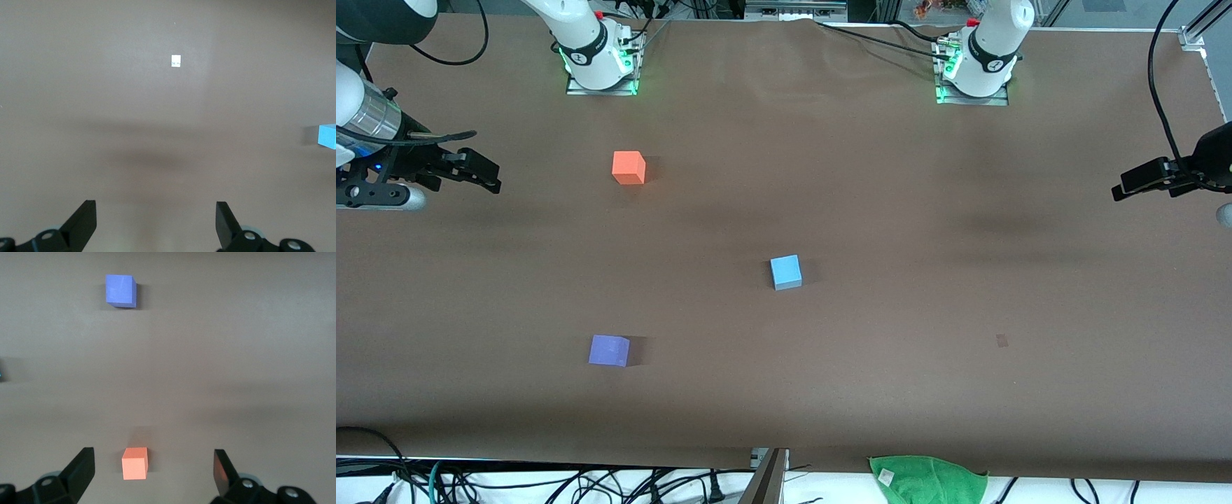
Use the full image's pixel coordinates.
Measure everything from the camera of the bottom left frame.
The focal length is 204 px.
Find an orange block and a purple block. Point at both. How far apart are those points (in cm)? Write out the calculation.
Orange block: at (135, 463), depth: about 53.8 cm
Purple block: at (121, 291), depth: about 45.9 cm
Difference across the image: about 42.3 cm
Depth difference = 53.8 - 45.9 = 7.9 cm
Distance = sqrt(difference across the image^2 + depth difference^2) = sqrt(42.3^2 + 7.9^2) = 43.0 cm
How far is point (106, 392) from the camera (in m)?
0.561
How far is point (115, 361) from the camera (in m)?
0.545
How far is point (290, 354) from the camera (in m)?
0.544
